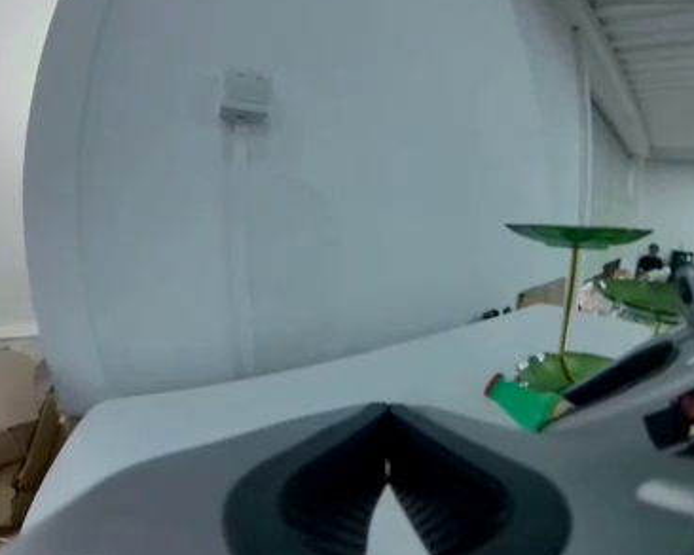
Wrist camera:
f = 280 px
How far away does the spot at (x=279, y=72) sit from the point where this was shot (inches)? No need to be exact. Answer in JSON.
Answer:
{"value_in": 19}
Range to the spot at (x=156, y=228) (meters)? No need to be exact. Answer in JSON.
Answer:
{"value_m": 0.43}
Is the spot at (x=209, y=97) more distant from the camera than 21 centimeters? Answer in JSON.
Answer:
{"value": true}
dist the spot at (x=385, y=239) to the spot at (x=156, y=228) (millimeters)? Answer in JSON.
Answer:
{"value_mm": 476}
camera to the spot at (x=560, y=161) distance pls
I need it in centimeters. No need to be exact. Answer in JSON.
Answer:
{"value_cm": 116}
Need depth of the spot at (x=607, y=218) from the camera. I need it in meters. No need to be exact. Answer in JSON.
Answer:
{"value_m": 2.51}
